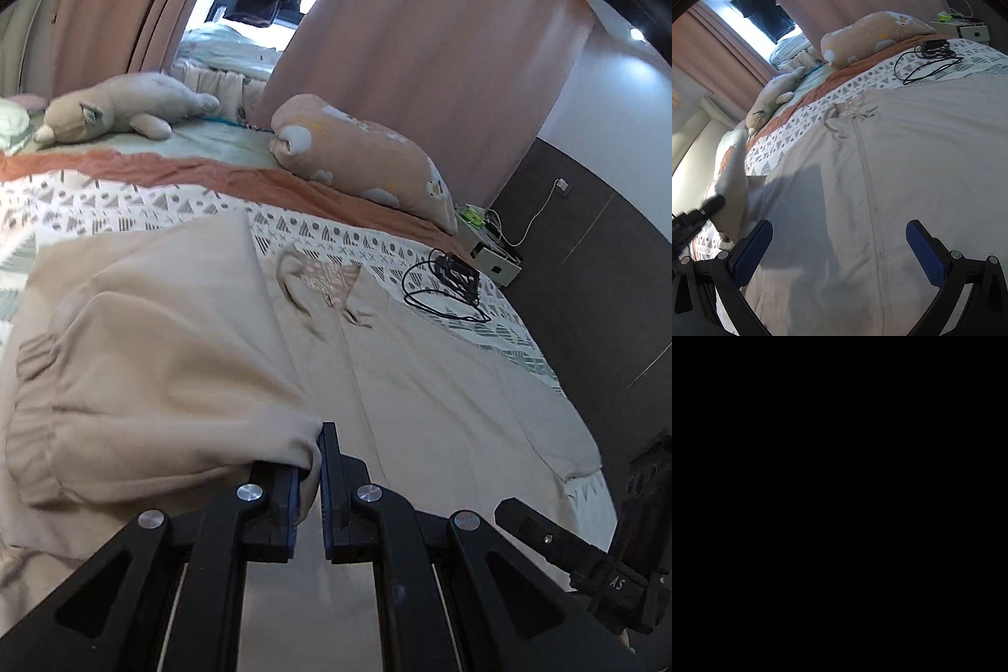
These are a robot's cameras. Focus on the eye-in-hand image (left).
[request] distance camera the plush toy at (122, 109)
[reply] 55 cm.
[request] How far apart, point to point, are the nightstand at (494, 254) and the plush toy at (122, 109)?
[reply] 156 cm.
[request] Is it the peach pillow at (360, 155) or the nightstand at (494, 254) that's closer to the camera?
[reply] The peach pillow.
